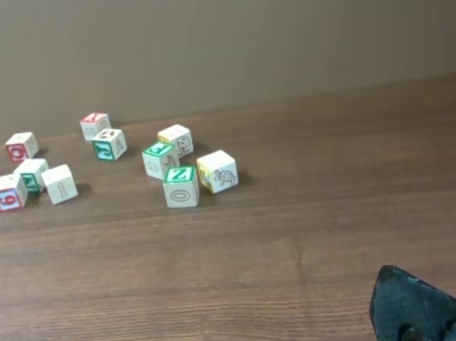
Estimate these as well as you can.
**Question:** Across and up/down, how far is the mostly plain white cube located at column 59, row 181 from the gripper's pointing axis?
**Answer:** left: 11.7 centimetres, down: 18.1 centimetres

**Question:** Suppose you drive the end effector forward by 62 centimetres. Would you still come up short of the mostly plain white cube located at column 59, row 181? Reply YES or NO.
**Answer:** NO

